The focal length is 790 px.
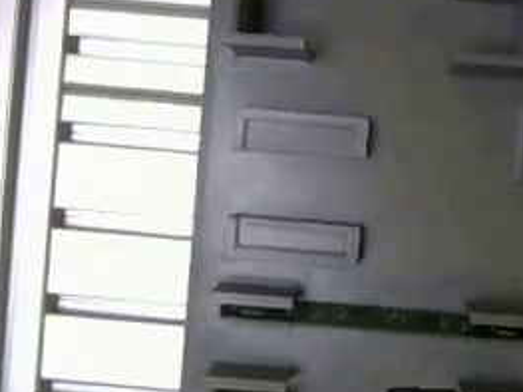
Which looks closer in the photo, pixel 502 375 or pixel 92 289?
pixel 502 375

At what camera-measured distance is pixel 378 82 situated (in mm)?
343

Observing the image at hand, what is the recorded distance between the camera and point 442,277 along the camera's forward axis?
34.3 centimetres

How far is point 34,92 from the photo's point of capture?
1.227 feet

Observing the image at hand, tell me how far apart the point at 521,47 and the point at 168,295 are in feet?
0.629

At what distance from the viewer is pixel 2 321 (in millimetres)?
385

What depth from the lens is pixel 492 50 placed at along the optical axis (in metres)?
0.336

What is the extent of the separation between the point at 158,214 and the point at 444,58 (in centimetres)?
14.8

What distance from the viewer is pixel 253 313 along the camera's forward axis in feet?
1.096

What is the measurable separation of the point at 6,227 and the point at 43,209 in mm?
20

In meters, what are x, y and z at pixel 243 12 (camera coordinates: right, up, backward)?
(-0.007, 0.076, -0.325)

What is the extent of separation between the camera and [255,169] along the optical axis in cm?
35.2

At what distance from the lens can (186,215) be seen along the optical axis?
1.198 feet

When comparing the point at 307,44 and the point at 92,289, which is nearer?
the point at 307,44

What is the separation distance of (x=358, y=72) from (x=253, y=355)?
13.5cm

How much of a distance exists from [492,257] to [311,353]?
9.1 cm

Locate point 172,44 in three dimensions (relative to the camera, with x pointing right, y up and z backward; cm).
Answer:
(-4.0, 6.9, -36.5)

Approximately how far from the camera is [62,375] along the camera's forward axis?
0.377 m

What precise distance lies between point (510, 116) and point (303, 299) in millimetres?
123

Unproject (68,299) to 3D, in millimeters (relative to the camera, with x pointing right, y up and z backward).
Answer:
(-88, -48, -380)
